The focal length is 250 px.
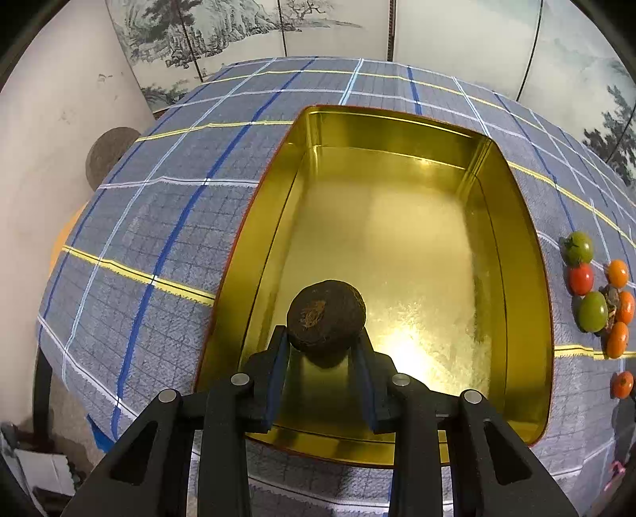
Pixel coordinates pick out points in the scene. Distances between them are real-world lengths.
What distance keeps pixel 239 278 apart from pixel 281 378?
2.32 inches

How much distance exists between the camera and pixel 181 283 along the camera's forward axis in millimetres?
165

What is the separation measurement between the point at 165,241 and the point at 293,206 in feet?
0.39

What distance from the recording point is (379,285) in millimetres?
154

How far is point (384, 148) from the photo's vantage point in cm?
20.4

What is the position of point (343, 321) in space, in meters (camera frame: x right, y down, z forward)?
(0.011, 0.023, 0.104)

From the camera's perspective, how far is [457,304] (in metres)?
0.14

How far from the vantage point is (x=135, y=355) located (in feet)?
0.46

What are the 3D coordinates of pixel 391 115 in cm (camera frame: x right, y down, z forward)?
(6.2, -13.1, 17.2)

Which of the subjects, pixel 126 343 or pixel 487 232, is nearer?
pixel 126 343

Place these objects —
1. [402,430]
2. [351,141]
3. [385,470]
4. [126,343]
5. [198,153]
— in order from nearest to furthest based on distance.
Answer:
[402,430]
[385,470]
[126,343]
[351,141]
[198,153]

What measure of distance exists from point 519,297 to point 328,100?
1.033 ft

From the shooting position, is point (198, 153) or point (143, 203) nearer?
point (143, 203)

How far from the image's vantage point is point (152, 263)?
6.92 inches

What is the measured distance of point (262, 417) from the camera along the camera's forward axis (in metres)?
0.06

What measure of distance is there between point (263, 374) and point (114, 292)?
0.19m

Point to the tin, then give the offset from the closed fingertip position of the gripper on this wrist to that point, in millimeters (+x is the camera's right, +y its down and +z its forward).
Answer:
(512,254), offset (141, -45, 5)

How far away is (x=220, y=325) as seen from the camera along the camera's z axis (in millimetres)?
108
